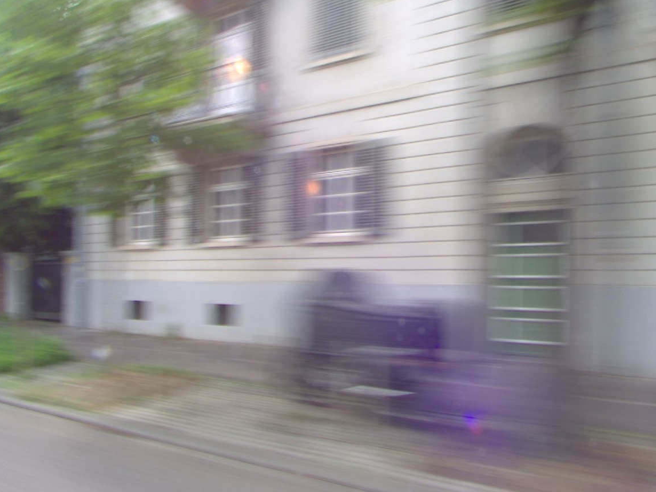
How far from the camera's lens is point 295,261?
11.3m

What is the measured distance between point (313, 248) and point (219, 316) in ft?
10.4

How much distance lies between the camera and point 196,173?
13.2m

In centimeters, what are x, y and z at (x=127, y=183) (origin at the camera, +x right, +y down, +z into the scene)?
(-276, -83, 816)

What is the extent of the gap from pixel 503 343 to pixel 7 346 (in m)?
8.61

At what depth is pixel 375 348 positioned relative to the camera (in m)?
5.32

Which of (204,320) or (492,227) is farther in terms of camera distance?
(204,320)

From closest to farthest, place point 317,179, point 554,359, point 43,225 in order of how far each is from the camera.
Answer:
1. point 554,359
2. point 317,179
3. point 43,225

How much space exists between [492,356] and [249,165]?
6.30 m

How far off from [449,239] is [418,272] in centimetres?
81

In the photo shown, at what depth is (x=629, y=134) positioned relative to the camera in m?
7.82

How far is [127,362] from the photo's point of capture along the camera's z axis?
32.4 ft

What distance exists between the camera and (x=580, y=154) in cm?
398

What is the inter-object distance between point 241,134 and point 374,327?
4215mm

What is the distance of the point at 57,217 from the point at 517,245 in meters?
16.4

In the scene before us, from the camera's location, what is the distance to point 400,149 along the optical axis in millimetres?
9936

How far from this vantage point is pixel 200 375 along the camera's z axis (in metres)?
8.34

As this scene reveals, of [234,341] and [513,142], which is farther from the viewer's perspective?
[234,341]

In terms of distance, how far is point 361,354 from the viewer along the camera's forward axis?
16.3 ft

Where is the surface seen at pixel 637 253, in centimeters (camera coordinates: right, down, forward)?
(447, 10, 770)

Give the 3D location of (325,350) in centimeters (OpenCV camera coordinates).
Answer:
(-1, 104, 579)

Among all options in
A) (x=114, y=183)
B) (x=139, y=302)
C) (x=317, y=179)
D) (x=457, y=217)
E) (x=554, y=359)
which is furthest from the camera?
(x=139, y=302)

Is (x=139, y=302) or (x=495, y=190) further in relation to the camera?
(x=139, y=302)
